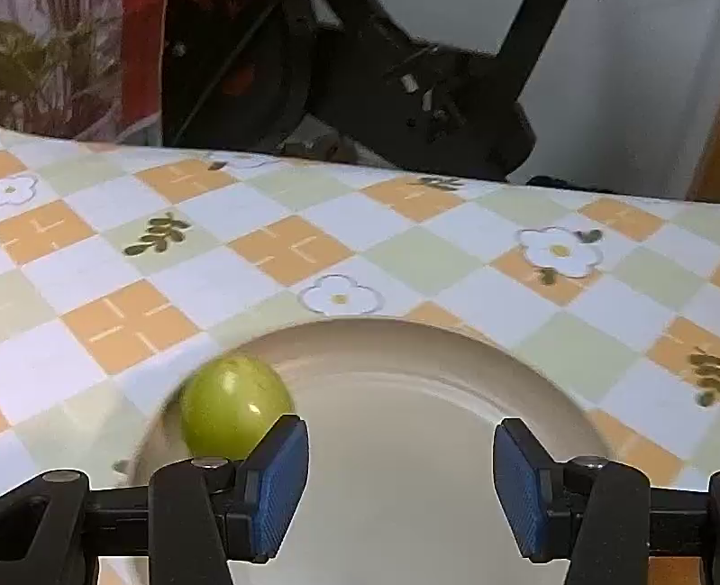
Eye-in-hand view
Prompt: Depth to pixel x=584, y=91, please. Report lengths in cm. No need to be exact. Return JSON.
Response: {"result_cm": 120}

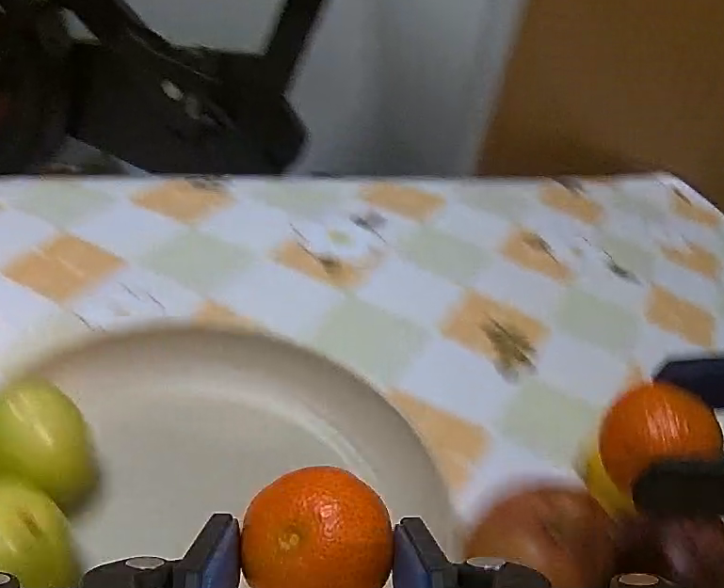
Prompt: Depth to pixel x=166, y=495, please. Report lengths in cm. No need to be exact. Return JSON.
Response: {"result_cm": 26}

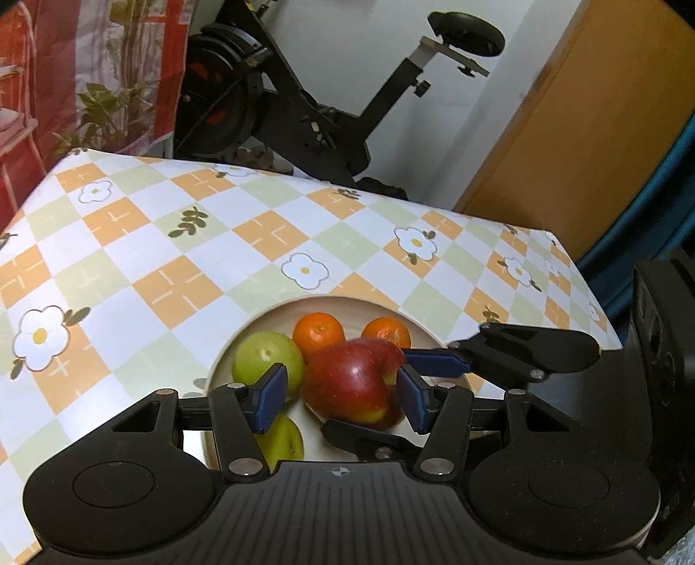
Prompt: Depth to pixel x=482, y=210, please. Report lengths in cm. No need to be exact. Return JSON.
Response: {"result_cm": 62}

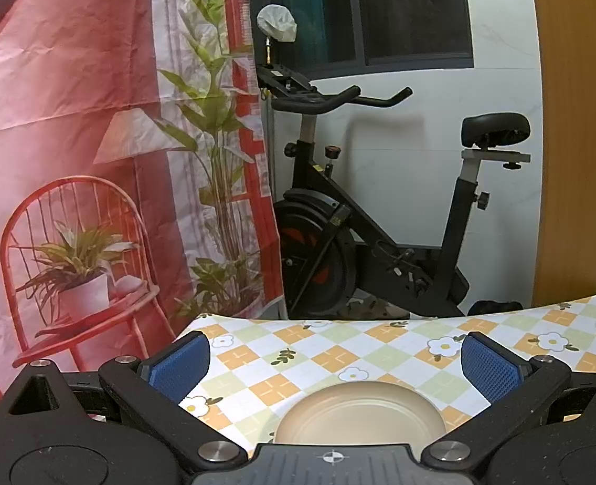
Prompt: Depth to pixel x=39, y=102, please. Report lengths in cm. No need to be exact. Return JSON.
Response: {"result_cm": 68}

